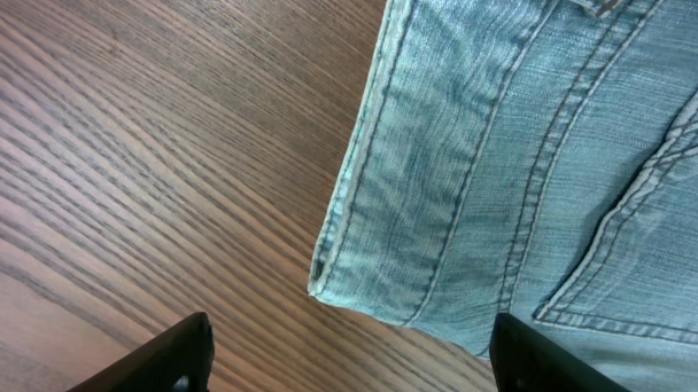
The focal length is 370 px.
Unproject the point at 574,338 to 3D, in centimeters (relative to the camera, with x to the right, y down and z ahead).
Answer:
(12.3, 7.8, 19.8)

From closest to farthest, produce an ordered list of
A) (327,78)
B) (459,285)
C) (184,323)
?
1. (184,323)
2. (327,78)
3. (459,285)

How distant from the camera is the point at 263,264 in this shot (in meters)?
0.183

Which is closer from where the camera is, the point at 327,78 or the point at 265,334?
the point at 327,78

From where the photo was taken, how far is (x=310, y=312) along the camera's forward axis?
0.192 meters

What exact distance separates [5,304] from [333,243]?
168 mm

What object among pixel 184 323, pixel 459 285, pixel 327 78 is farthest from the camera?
pixel 459 285

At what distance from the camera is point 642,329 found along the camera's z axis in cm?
19.7

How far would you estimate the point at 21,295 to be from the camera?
7.34 inches

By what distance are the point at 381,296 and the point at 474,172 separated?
0.247ft

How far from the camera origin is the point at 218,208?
0.174 meters

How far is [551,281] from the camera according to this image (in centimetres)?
18.7

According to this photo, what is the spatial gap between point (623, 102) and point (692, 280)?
0.349ft

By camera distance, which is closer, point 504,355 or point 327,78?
point 504,355

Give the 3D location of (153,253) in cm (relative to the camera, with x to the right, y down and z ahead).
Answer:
(-9.5, 2.8, 18.1)

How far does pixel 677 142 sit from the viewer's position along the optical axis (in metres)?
0.167

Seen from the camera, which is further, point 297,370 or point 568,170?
point 297,370

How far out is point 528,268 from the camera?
0.185 meters

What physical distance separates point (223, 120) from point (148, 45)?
4.1cm

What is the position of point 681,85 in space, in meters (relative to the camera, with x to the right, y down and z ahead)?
(0.146, -0.049, 0.160)

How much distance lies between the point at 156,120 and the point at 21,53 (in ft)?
0.186

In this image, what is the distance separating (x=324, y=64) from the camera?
156 mm

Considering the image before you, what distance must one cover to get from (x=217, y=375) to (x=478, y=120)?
0.189 metres
